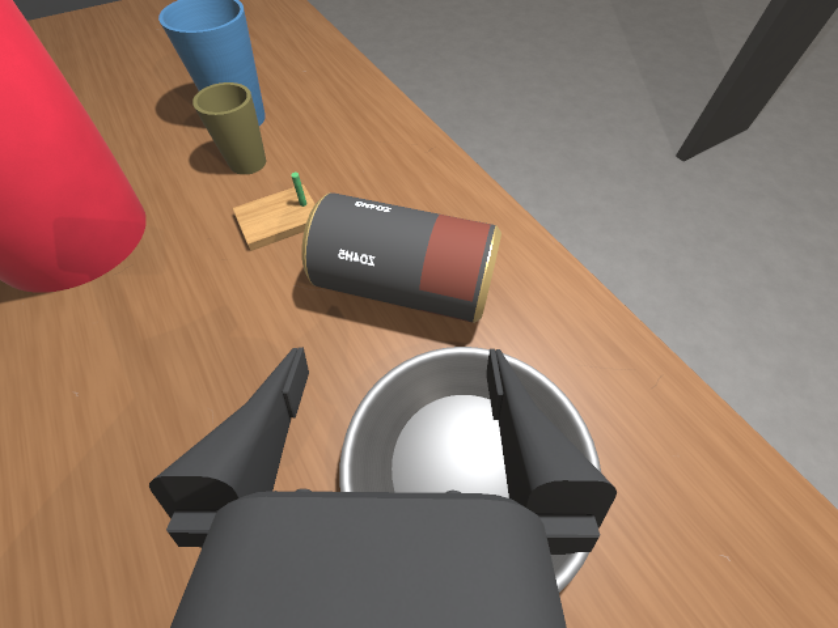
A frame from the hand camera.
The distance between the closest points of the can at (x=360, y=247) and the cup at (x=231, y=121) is 11.4 centimeters.
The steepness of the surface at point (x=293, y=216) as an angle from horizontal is 0°.
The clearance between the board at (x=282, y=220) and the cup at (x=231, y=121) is 4.3 centimeters.
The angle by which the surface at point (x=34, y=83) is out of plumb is 2°.
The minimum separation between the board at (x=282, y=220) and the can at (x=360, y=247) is 2.9 centimeters.
